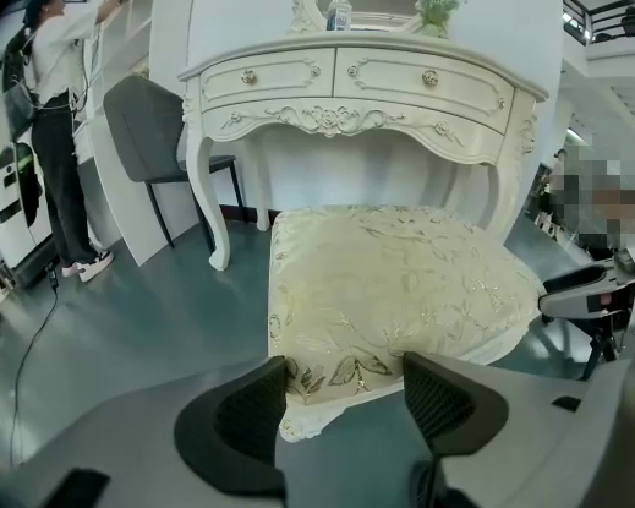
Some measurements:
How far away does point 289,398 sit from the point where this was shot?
8.3 centimeters

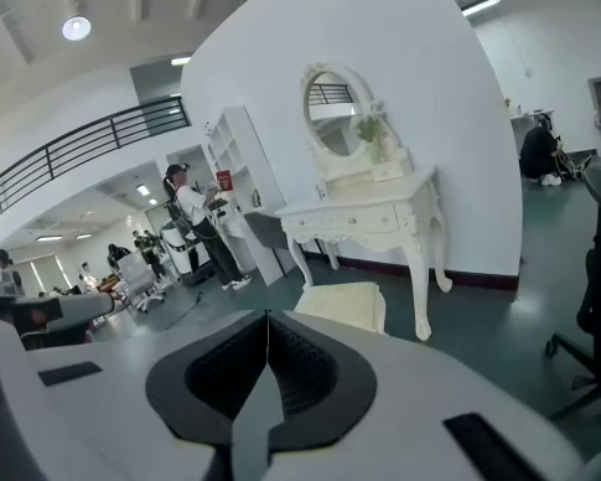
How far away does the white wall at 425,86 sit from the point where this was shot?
65.9 centimeters

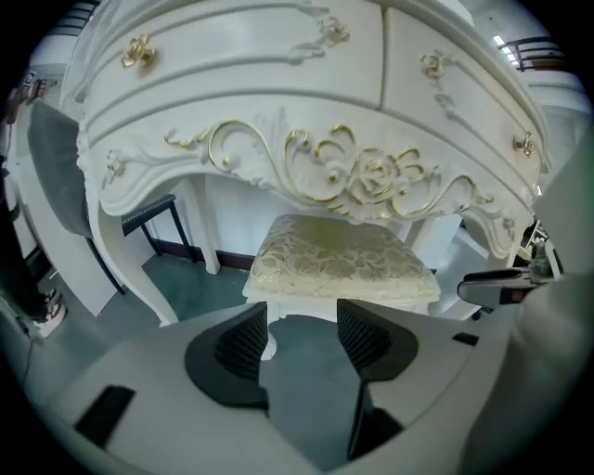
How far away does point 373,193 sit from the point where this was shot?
9.6 centimeters

